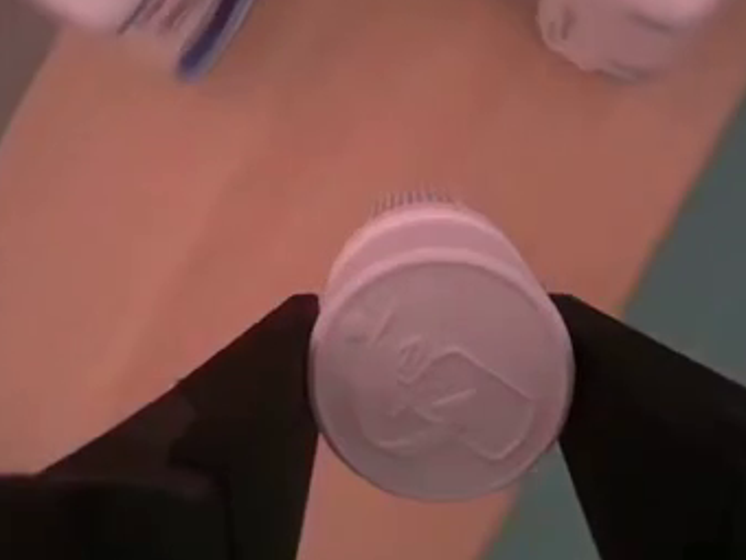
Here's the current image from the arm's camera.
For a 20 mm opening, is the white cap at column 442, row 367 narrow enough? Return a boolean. false
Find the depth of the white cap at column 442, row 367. 8.8 cm.
